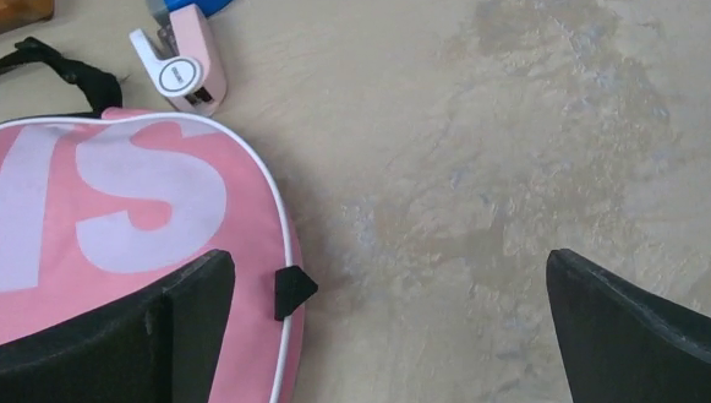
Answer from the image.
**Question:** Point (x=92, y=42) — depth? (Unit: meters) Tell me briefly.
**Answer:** Estimated at 0.35 m.

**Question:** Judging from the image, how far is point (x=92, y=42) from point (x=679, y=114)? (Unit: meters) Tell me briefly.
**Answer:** Approximately 0.35 m.

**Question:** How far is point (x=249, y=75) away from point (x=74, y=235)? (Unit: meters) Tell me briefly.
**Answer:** That's roughly 0.13 m.

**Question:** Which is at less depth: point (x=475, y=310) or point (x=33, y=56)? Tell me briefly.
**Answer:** Point (x=475, y=310) is nearer.

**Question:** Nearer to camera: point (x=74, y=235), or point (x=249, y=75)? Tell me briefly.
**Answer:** Point (x=74, y=235) is closer.

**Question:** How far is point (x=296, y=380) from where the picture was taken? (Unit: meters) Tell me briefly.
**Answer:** Around 0.25 m.

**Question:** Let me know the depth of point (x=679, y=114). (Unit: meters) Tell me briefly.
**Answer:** The camera is 0.25 m from point (x=679, y=114).

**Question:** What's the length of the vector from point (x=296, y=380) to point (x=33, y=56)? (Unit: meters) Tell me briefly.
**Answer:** Just about 0.26 m.

